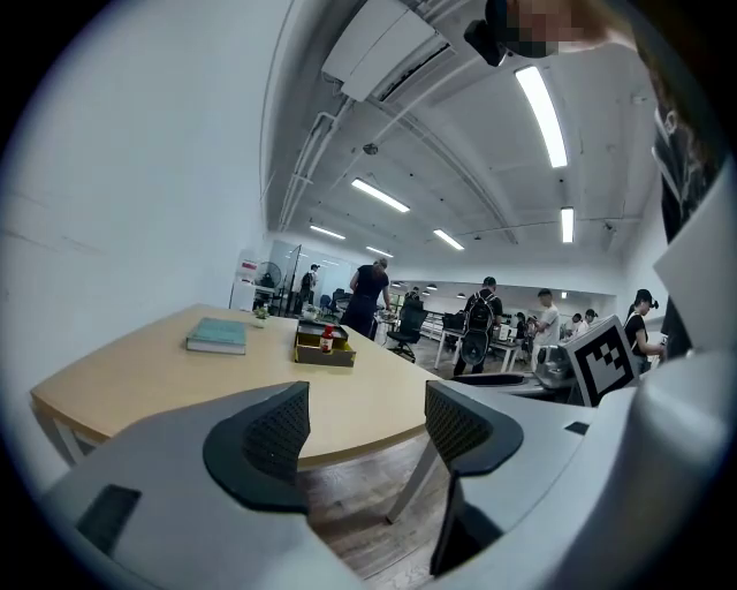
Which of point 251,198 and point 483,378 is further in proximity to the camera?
point 251,198

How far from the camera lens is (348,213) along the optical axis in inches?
217.78

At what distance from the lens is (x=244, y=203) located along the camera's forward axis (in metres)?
1.52

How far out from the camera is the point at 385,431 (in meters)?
0.28

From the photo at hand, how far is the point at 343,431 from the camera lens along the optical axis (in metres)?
0.26

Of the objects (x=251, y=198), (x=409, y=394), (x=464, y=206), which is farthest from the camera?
(x=464, y=206)

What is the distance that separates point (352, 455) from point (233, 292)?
2488 mm

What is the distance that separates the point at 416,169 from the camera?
3.00 metres

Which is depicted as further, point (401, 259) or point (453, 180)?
point (401, 259)

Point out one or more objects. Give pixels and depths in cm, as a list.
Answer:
- bottle (327,339): 61.7 cm

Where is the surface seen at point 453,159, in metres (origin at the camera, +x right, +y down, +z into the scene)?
(1.301, -2.085, 2.133)

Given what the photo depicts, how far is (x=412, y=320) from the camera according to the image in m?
3.32

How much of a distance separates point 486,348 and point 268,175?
417.6 cm

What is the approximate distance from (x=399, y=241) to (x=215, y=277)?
19.578 ft

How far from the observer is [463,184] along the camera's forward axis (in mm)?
2971

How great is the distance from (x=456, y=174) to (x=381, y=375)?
350.5 centimetres

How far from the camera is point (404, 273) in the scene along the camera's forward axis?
236.90 inches

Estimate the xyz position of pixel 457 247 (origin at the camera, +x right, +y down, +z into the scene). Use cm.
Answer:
(234.6, -125.1, 421.8)
